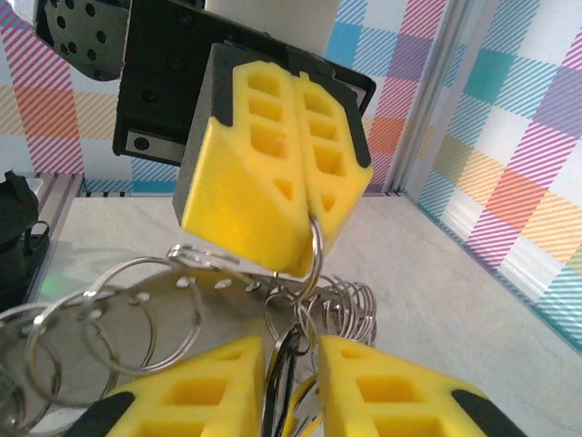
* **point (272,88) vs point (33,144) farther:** point (33,144)
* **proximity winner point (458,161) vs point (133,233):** point (133,233)
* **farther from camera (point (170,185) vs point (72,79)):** point (170,185)
